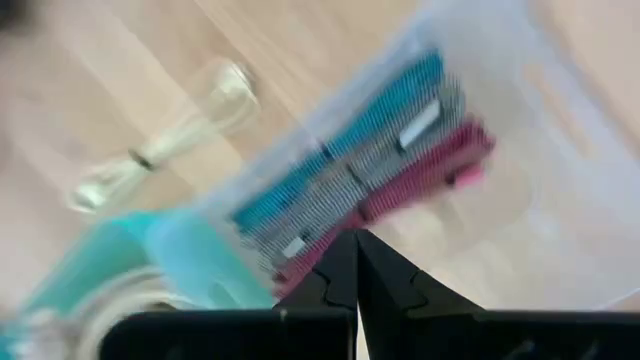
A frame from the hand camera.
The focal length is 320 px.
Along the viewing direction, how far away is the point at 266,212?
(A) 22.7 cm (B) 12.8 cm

A

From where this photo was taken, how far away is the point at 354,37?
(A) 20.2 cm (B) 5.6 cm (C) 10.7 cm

A

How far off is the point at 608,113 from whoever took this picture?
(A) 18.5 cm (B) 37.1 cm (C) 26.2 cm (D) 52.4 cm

A

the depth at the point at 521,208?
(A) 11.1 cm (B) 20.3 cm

B

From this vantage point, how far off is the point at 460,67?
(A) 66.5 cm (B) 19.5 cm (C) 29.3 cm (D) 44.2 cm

B

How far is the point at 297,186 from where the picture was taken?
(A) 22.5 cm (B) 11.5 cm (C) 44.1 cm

A

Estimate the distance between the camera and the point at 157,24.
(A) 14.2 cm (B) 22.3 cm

B

